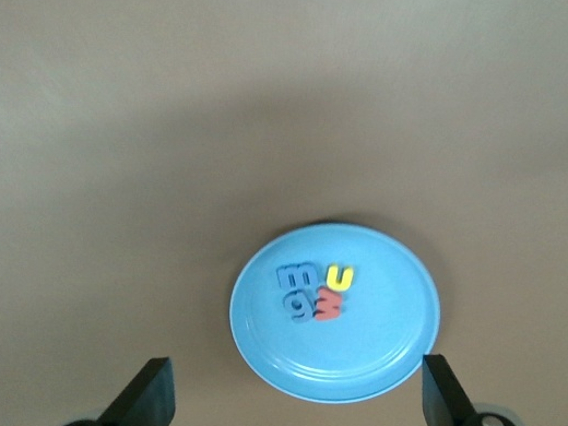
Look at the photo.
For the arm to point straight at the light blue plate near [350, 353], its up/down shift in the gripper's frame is 11.6 centimetres down.
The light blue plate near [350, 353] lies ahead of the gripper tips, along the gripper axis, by 24.9 centimetres.
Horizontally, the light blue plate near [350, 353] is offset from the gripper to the right.
